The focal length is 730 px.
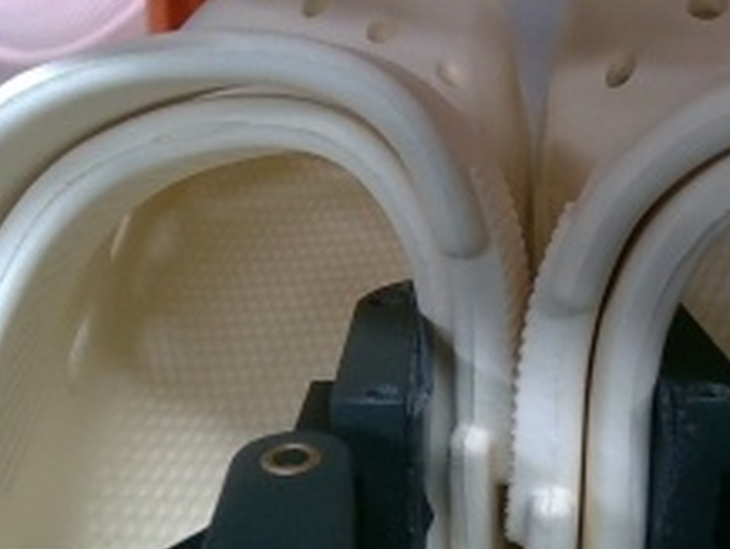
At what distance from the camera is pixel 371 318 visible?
0.307 ft

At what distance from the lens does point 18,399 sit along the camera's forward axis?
0.134m

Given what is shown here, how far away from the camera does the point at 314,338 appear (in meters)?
0.167

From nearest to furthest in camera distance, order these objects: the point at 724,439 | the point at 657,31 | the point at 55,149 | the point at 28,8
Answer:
1. the point at 724,439
2. the point at 55,149
3. the point at 657,31
4. the point at 28,8

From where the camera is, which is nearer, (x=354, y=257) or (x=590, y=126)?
(x=590, y=126)

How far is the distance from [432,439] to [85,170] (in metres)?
0.063

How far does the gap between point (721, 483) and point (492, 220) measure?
39 millimetres

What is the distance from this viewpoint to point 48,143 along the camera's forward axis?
0.103 meters

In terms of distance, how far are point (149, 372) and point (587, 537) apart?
0.123 metres

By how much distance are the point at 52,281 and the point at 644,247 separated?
0.323 ft

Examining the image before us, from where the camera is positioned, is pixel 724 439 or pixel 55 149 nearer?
pixel 724 439

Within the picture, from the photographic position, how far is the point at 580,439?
81 mm

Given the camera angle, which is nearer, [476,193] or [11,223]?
[476,193]

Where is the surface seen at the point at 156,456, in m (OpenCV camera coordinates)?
(-0.047, 0.041, 0.171)

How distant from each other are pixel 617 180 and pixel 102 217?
0.089m

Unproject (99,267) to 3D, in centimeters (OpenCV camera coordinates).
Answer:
(-5.3, -0.1, 15.5)

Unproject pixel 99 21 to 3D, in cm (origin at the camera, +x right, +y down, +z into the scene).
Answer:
(-10.4, -10.0, 31.0)

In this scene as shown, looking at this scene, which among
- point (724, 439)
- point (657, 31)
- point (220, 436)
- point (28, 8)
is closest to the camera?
point (724, 439)

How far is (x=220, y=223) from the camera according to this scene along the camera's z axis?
0.181 meters

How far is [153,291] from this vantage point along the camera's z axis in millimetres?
178

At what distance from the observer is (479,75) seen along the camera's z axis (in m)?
0.146

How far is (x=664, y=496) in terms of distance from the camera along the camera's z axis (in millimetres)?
74
